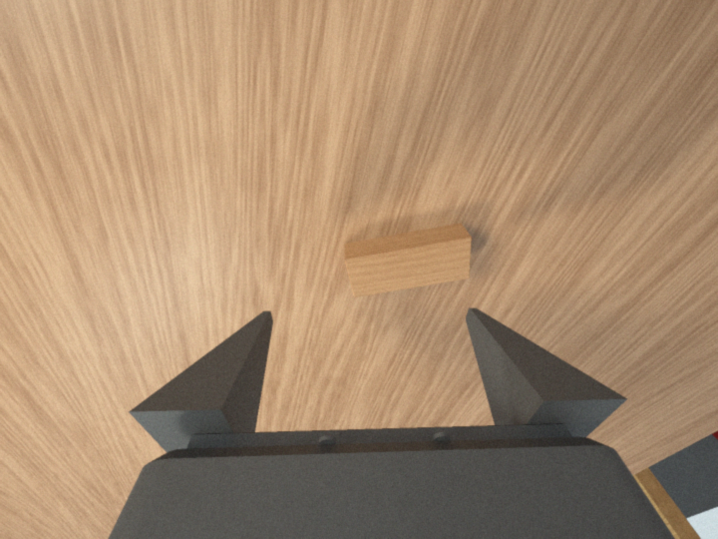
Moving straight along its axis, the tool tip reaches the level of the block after 0.025 meters.
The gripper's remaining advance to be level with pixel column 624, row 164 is 0.044 meters.
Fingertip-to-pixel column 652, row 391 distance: 0.314 meters.
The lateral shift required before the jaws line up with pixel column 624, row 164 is 0.128 meters right.
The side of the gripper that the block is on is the right.
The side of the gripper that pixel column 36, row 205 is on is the left.
